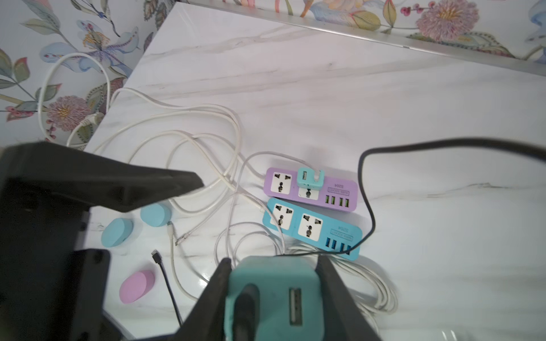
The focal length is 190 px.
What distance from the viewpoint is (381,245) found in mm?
314

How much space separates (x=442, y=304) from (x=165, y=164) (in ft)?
1.791

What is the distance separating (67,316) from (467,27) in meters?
0.626

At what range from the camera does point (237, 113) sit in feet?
1.416

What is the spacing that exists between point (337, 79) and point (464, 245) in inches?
13.55

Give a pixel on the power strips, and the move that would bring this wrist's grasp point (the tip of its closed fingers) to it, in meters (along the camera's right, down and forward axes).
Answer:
[313,228], offset (0.077, 0.049, 0.220)

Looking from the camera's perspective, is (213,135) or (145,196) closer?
(145,196)

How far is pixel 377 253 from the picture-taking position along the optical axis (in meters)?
0.313

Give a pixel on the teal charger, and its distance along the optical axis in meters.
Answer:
(274, 295), 0.077 meters

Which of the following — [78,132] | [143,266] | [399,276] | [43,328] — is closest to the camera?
[43,328]

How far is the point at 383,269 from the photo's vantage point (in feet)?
1.002

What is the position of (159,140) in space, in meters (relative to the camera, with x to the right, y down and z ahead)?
(-0.253, -0.052, 0.453)

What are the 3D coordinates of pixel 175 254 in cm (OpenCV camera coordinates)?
(-18.0, 16.7, 37.5)

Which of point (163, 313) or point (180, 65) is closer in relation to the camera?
point (163, 313)

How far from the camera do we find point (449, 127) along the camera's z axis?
0.342 metres

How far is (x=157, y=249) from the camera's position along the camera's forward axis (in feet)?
1.263

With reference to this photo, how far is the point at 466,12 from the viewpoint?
0.340 metres

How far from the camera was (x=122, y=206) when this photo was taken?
0.114 metres

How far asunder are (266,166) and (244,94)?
0.563ft
